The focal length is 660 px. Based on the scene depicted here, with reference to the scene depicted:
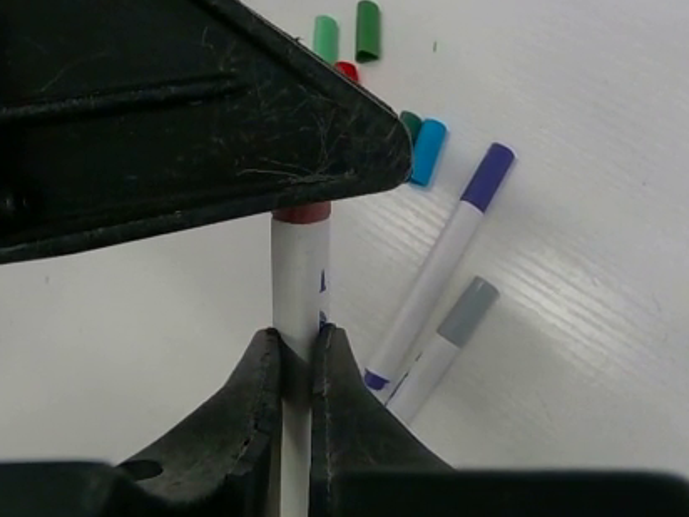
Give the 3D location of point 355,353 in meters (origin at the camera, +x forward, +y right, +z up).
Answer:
(0.303, 0.005, -0.044)

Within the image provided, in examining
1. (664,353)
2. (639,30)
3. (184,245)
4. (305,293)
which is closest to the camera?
(305,293)

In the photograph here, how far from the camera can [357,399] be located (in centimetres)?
10.1

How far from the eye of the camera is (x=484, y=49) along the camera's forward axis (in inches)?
12.34

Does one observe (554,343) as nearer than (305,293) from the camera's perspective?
No

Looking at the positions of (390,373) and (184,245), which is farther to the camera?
(184,245)

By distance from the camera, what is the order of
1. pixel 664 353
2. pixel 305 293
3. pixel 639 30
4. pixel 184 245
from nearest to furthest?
1. pixel 305 293
2. pixel 664 353
3. pixel 639 30
4. pixel 184 245

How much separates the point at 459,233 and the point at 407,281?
0.104ft

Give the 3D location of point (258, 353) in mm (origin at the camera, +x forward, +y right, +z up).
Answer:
(124, -16, -18)

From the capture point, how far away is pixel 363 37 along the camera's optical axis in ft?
1.086

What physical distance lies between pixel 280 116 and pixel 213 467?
0.067 meters

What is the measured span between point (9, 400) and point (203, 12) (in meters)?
0.343

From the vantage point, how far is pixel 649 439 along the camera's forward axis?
249mm

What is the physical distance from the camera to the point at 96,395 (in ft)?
1.171

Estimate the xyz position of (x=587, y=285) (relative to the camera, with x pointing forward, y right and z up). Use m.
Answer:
(0.271, 0.099, -0.011)

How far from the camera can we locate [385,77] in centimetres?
33.1

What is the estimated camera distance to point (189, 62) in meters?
0.113

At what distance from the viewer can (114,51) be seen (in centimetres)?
11.0

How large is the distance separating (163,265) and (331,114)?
25.9 centimetres

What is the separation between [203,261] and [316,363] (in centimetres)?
23.9

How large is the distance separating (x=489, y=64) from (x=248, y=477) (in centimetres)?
27.8

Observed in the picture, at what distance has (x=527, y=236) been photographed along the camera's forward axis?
28.5cm

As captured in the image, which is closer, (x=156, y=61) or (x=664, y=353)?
(x=156, y=61)
